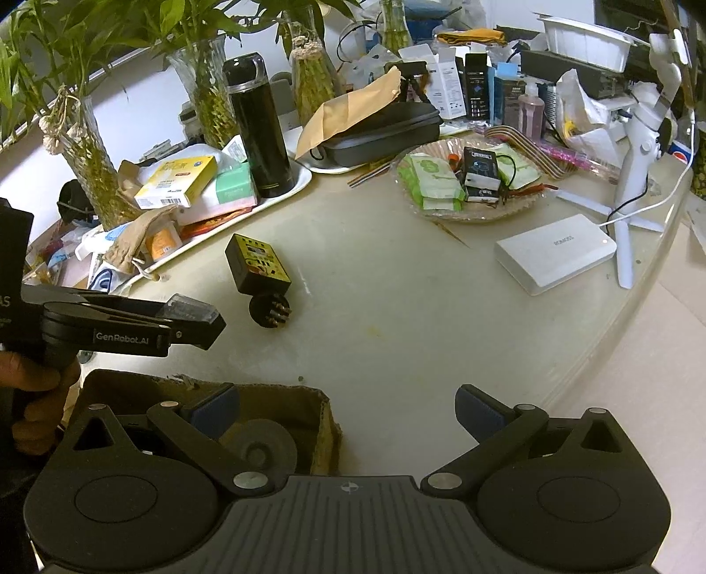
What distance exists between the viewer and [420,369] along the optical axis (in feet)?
0.938

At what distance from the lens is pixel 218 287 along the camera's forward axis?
1.315 feet

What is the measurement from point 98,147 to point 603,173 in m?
0.889

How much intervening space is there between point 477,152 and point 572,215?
169 millimetres

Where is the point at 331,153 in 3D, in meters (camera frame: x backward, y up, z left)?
(-0.497, 0.249, 0.030)

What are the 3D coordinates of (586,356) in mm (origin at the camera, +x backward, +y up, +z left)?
(-258, -49, -229)

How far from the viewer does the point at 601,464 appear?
0.168 ft

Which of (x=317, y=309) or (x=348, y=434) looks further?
(x=317, y=309)

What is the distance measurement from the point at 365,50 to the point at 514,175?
3.196ft

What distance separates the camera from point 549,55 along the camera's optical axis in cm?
45.8

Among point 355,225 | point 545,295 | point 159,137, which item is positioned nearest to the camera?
point 545,295

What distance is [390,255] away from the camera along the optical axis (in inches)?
15.21

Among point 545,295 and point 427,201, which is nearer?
point 545,295

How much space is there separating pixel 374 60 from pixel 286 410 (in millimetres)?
750

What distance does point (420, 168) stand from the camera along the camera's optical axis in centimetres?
41.1

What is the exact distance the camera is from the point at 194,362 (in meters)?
0.328

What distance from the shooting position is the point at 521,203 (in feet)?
1.245

